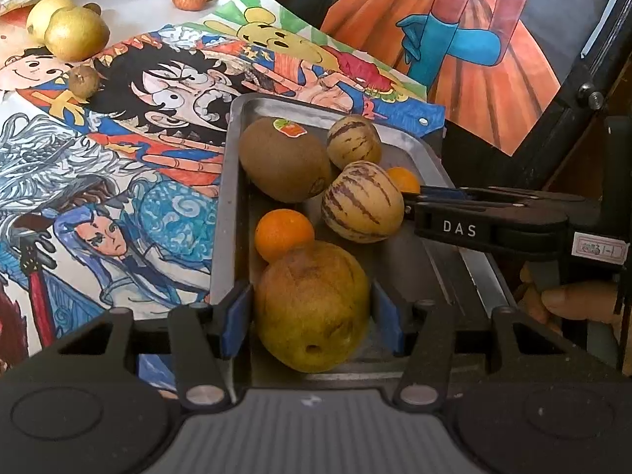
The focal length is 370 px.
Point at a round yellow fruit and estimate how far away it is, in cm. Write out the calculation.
Pixel: (362, 206)
Opposite edges: (334, 179), (394, 233)
Apparent size = sqrt((394 - 334)^2 + (233 - 179)^2) = 81 px
Actual size: about 4.8 cm
Distance from the camera = focal length * actual size / apparent size = 370 * 4.8 / 81 = 21.9 cm
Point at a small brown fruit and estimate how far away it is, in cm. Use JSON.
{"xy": [83, 77], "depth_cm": 22.8}
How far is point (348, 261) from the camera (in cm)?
13.9
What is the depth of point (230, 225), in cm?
19.4
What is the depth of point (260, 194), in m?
0.234
